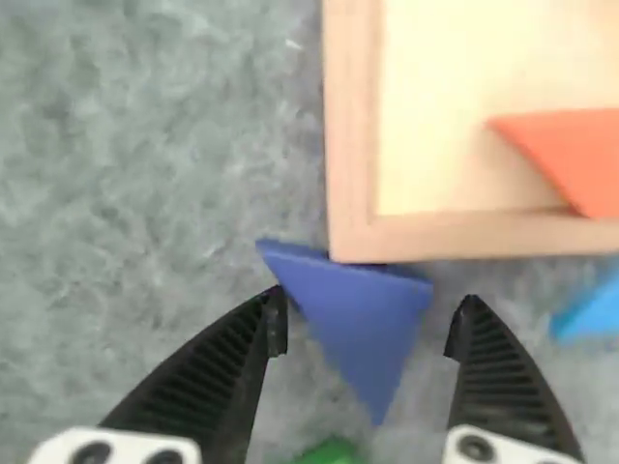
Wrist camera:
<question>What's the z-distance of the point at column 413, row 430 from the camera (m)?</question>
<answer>0.159 meters</answer>
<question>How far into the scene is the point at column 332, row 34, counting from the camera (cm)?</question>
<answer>9.2 centimeters</answer>
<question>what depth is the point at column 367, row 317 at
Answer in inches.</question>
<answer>4.9 inches</answer>
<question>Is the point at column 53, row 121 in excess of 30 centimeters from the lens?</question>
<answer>no</answer>
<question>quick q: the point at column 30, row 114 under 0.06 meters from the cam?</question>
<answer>no</answer>
